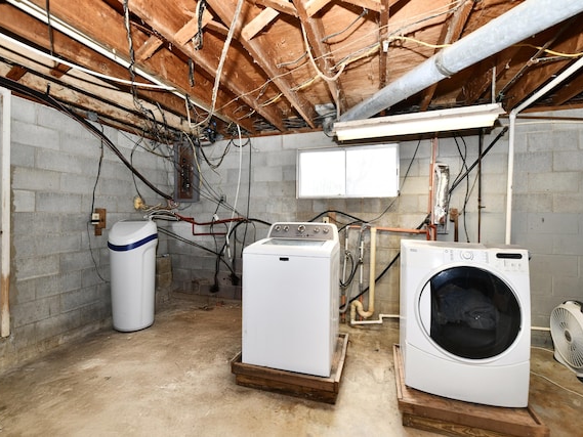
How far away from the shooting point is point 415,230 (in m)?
2.60

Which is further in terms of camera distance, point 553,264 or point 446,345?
point 553,264

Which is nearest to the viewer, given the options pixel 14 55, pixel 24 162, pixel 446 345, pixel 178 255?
pixel 446 345

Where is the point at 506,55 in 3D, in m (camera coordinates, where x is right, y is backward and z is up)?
(1.44, -1.67, 1.09)

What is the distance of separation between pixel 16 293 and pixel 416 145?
12.4ft

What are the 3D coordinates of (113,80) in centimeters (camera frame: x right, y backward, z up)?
(-128, -188, 100)

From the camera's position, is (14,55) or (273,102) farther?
(273,102)

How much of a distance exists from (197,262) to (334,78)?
9.37 ft

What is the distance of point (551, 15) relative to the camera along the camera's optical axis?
1048 mm

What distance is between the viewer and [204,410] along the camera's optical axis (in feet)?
5.17

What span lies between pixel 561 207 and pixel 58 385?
429cm

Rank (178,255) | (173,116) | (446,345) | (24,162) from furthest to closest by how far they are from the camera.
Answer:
(178,255), (173,116), (24,162), (446,345)

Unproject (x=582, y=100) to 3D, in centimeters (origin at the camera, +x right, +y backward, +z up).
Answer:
(259, -220, 105)

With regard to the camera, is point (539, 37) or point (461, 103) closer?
point (539, 37)

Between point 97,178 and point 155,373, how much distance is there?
200 centimetres

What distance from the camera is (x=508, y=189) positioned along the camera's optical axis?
2230 millimetres

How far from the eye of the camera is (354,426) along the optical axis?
4.76 ft

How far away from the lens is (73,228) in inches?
97.7

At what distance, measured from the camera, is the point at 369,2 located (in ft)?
4.04

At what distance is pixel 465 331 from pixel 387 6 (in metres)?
1.80

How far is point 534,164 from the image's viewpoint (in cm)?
233

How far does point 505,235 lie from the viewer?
235 cm

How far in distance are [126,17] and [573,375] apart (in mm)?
3724
